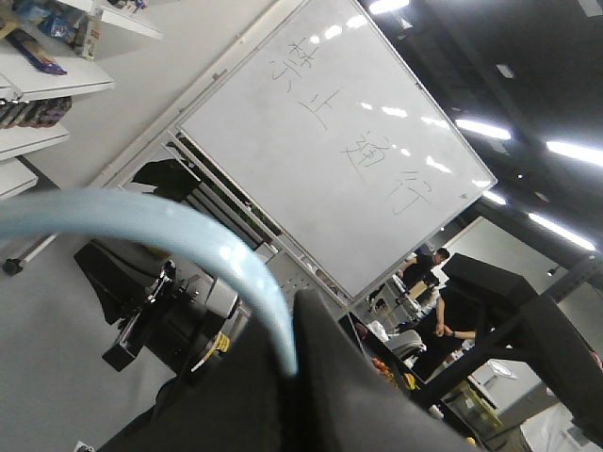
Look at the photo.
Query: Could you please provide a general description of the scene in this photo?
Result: The photo shows a tilted view of an indoor workspace containing a large board with handwriting, shelves holding various items, and black mechanical equipment. People are visible in the background on the right, beneath bright overhead lights. A blurred, curved object crosses the foreground.
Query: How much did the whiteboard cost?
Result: The price of the whiteboard cannot be determined from the photo.
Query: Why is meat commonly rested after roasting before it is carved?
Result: Resting allows the juices to settle within the meat, so that less liquid is lost when it is carved.
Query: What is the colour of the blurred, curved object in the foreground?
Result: The blurred, curved object is light blue.
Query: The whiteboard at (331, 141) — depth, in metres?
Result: 2.02 m
